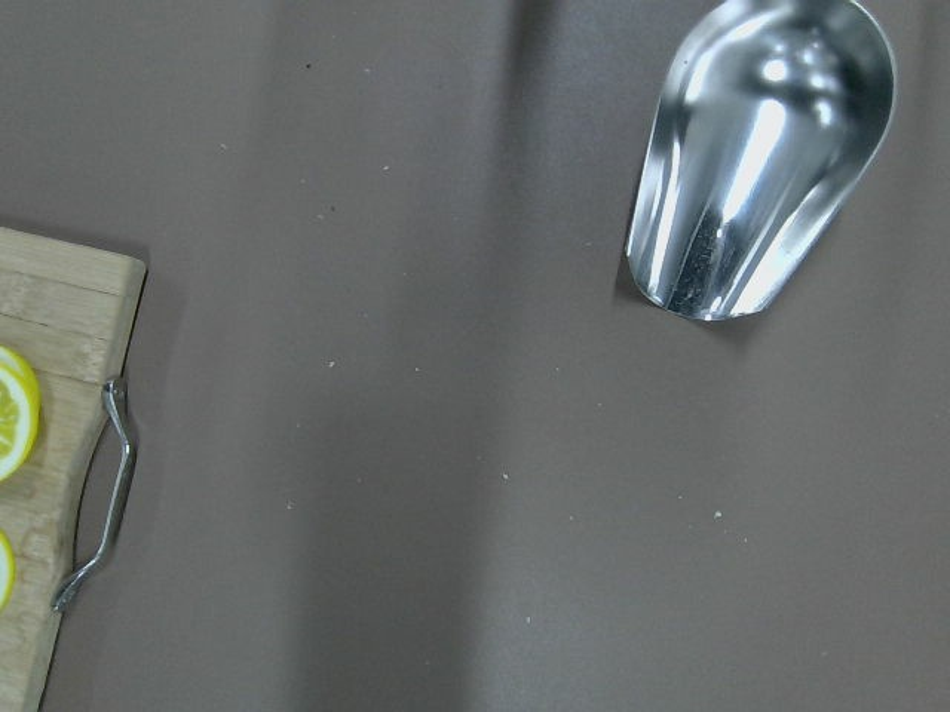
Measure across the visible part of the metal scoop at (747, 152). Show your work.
Physical span ≈ 9.2 cm
Edge pixels: (654, 130), (857, 180)
Apparent span = √((857 − 654)² + (180 − 130)²) = 209 px
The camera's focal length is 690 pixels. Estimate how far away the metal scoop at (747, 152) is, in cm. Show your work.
Depth = focal length × physical span / apparent span = 690 × 9.2 / 209 = 30.4 cm
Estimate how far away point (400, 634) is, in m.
0.339
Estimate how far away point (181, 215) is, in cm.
35.7
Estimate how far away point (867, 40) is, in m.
0.294
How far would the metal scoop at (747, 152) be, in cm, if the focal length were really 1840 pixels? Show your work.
Depth = focal length × physical span / apparent span = 1840 × 9.2 / 209 = 81.0 cm
